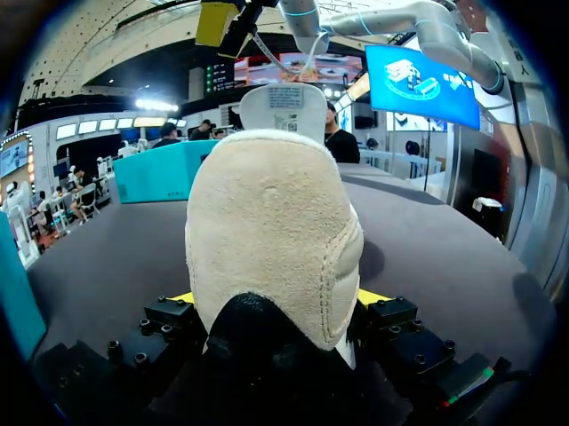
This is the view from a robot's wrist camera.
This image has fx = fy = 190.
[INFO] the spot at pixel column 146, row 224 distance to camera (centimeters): 29
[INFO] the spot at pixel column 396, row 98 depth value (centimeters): 109
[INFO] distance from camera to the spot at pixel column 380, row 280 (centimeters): 15
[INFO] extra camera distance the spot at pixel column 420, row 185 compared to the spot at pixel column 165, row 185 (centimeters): 117
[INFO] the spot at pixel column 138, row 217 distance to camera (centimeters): 32
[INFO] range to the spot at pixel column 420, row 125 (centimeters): 268
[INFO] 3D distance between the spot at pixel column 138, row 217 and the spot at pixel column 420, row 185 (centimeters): 220
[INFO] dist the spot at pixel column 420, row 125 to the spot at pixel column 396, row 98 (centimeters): 258
